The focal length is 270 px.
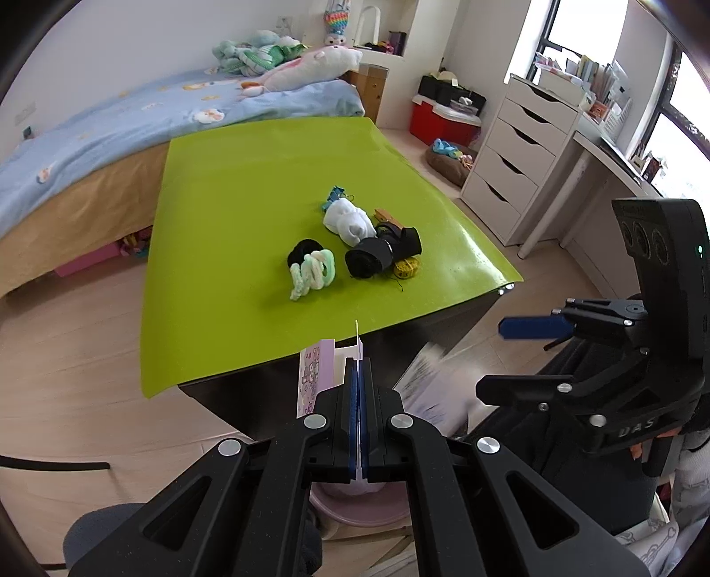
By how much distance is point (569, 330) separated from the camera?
0.152 m

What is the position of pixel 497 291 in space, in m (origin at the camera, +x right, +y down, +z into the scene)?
(0.177, -0.011, 0.316)

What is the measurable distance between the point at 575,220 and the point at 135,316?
1904 millimetres

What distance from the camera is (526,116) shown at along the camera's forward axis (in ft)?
2.324

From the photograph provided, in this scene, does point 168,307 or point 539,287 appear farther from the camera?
point 539,287

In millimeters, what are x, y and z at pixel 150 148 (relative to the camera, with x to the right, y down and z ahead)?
(-493, -359, 429)

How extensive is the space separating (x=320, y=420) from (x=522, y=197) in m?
1.137

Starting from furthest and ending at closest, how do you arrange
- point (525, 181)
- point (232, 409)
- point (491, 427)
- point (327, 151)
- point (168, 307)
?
point (525, 181) > point (327, 151) > point (491, 427) > point (232, 409) > point (168, 307)

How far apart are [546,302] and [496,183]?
536mm

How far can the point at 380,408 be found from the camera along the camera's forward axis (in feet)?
0.291

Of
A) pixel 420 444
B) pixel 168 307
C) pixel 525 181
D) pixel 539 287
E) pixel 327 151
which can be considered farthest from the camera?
pixel 539 287

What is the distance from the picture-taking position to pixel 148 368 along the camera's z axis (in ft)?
0.637

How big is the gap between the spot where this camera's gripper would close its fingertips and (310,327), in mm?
114

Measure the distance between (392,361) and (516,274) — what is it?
217mm

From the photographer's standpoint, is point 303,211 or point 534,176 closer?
point 303,211

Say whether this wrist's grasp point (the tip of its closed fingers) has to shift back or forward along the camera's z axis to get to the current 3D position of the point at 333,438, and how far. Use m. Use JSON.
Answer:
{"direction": "back", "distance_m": 0.056}

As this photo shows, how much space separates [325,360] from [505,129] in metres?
1.164

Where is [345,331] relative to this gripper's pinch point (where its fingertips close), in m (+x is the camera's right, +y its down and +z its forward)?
(-0.011, -0.008, 0.110)

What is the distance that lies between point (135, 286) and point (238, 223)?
25.20 inches

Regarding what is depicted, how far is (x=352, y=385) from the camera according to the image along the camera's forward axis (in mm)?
99

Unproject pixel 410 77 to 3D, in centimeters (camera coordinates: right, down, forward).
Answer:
(34.9, -148.5, 135.3)

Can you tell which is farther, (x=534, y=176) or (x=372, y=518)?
(x=534, y=176)

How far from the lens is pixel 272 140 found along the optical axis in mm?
454

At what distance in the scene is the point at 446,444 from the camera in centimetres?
6.5

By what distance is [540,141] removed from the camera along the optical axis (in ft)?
2.329

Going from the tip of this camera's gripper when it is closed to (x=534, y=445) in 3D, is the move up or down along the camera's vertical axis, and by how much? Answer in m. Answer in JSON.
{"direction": "down", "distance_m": 0.128}

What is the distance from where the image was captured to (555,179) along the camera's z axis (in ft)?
2.472
